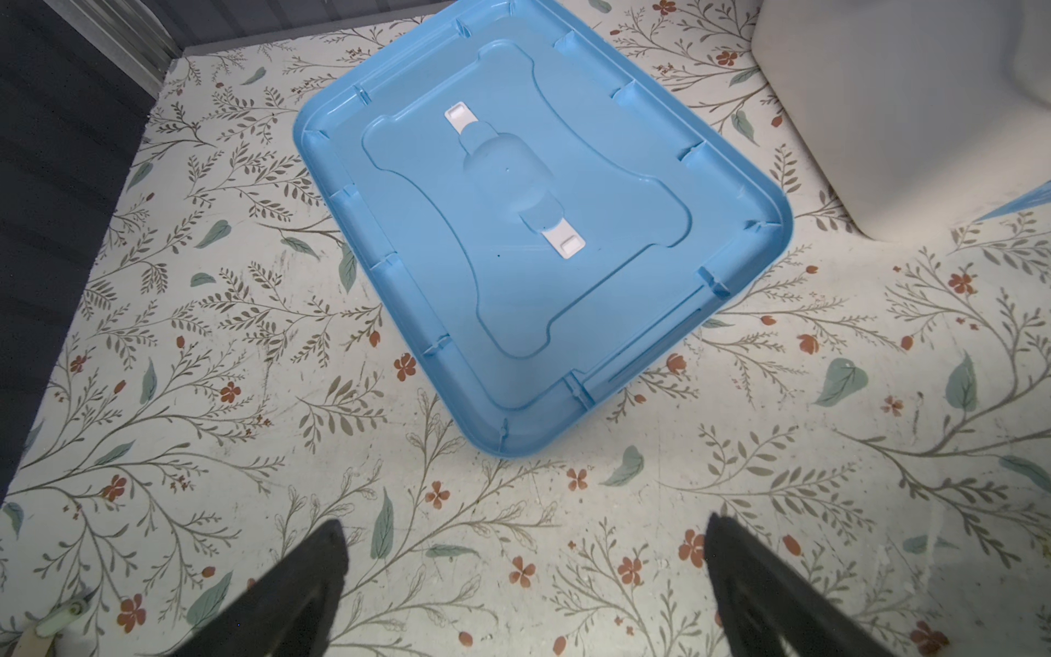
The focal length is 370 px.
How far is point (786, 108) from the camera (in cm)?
26.0
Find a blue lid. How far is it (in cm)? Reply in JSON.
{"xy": [552, 217], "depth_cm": 26.0}
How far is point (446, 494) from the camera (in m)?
0.219
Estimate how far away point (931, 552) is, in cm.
18.2
